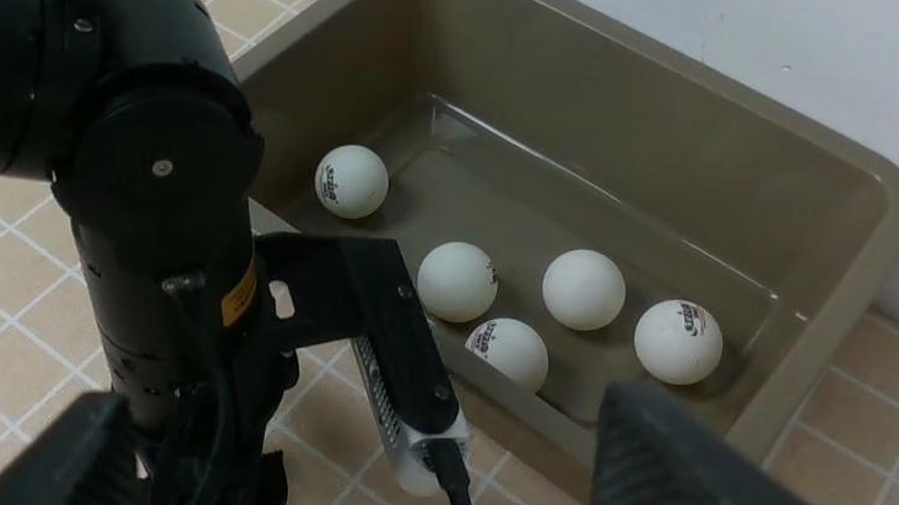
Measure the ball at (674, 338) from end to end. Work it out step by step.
Actual span ≈ 4.0 cm
Endpoints: (647, 311), (709, 374)
Span in the image = √((709 - 647)² + (374 - 311)²) = 88 px
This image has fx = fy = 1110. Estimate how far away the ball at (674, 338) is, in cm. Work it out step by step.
Distance = focal length × actual span / span in the image = 1110 × 4.0 / 88 = 50.5 cm
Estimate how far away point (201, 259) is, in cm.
34.0
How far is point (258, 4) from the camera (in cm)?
73.9
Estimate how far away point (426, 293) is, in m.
0.556
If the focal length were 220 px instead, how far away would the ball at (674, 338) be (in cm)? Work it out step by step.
Distance = focal length × actual span / span in the image = 220 × 4.0 / 88 = 10.0 cm
